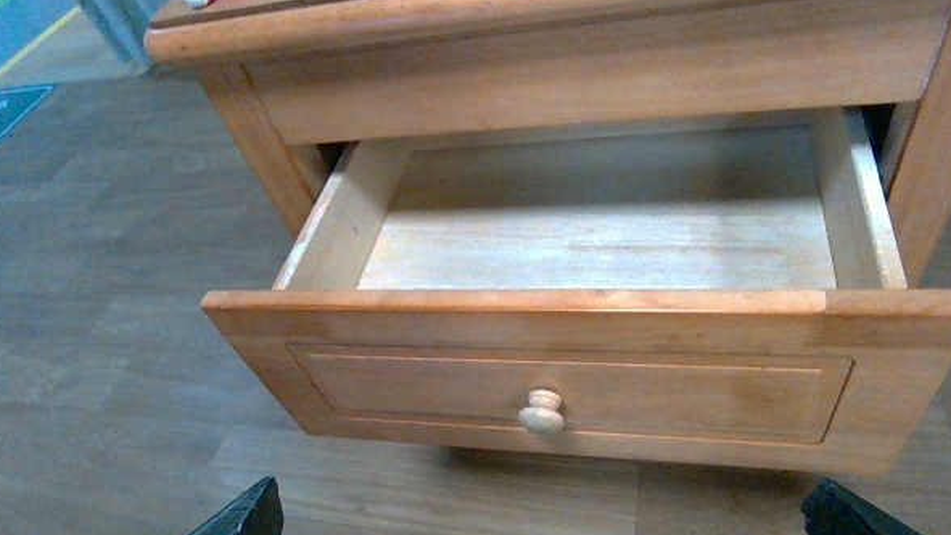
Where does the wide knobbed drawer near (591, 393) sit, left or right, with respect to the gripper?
right
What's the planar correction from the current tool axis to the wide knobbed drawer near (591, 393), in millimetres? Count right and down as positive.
53, 126
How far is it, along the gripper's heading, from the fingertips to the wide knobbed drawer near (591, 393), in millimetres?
216
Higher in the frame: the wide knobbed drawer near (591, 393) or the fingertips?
the wide knobbed drawer near (591, 393)
